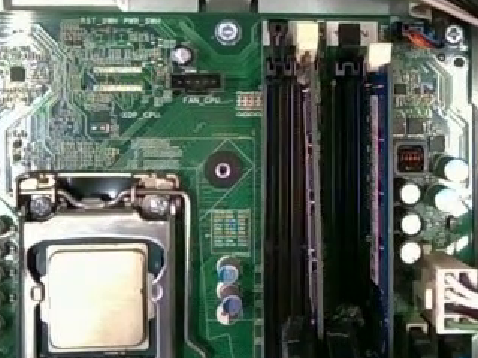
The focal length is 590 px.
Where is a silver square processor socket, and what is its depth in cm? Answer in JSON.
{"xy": [94, 306], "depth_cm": 17.9}
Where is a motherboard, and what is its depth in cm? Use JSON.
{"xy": [76, 212], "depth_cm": 18.0}
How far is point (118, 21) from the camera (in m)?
0.19
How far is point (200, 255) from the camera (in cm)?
18.6
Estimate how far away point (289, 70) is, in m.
0.18
